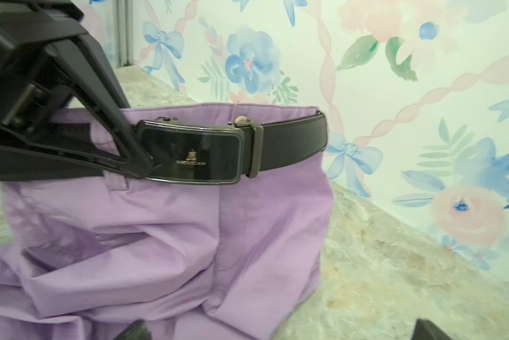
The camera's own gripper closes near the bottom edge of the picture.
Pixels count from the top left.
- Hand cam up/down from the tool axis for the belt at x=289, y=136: up
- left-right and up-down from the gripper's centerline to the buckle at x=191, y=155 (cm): left: 6.7, up: 1.7
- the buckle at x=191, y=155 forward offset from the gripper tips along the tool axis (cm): 11.0
